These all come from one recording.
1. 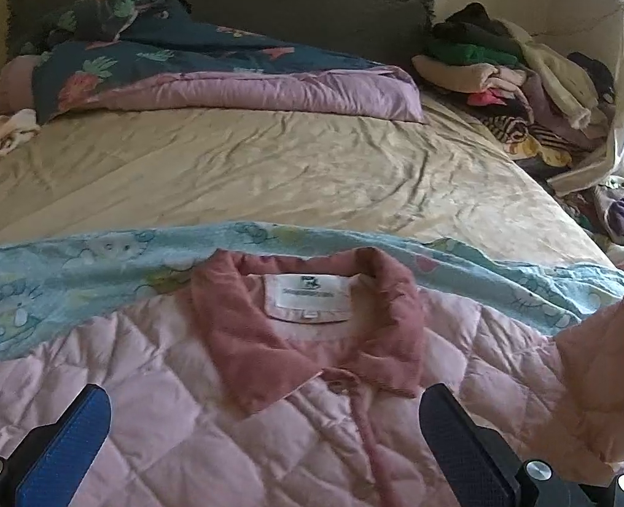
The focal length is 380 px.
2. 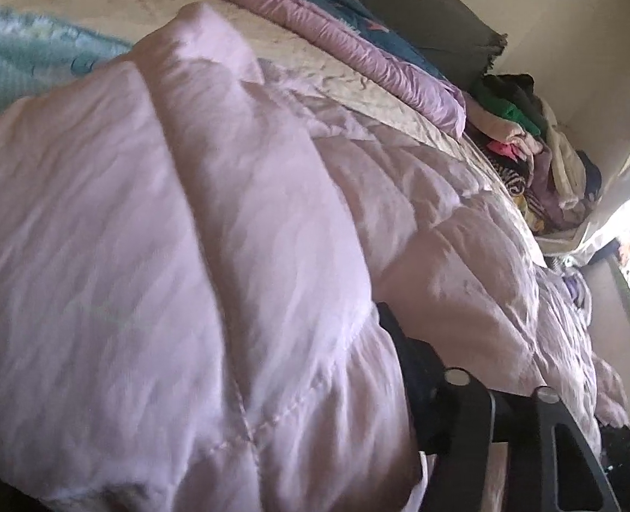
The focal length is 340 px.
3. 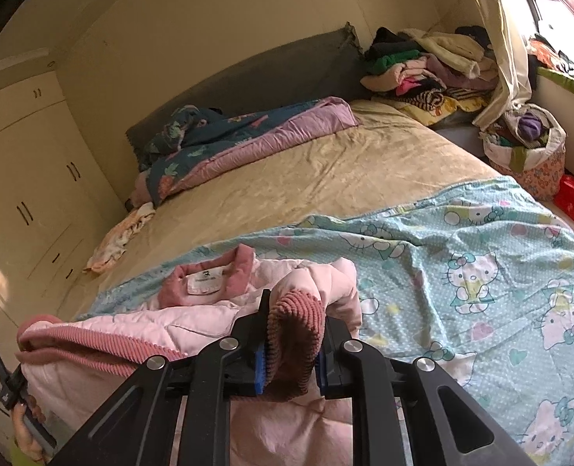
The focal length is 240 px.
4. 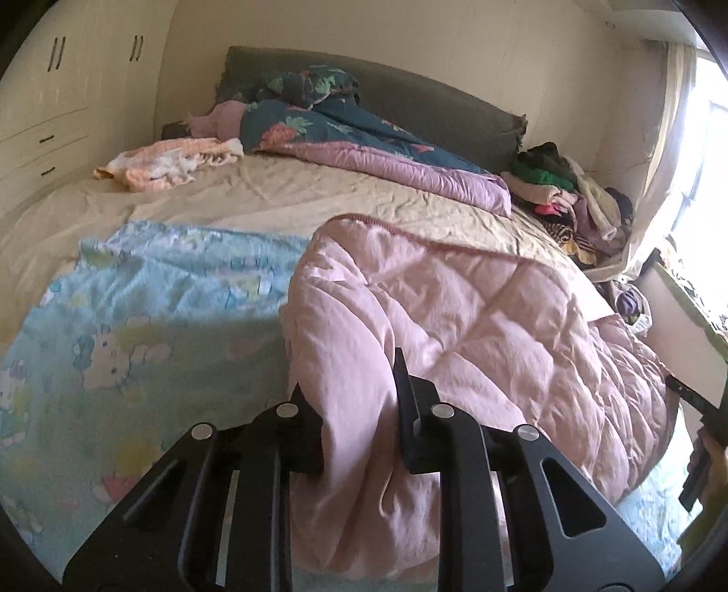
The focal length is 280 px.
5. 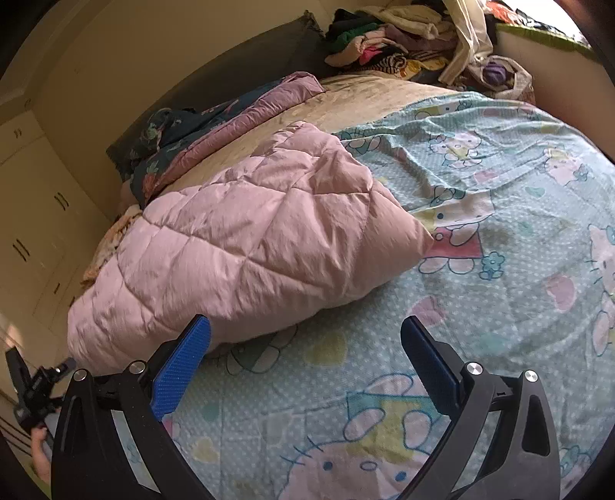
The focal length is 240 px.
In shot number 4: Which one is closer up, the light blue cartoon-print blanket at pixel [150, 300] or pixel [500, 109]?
The light blue cartoon-print blanket at pixel [150, 300].
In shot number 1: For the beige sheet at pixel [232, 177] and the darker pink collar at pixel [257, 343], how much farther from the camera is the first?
32.9cm.
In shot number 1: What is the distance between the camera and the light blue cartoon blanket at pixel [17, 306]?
32.5cm.
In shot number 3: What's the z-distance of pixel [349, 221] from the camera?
46.2cm.
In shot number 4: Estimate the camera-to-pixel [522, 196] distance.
152.0cm.
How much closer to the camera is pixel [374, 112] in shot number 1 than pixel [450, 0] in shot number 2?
30.9cm.
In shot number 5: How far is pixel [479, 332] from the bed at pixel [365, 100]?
69.5cm.
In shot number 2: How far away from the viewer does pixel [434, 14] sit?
139.6cm.
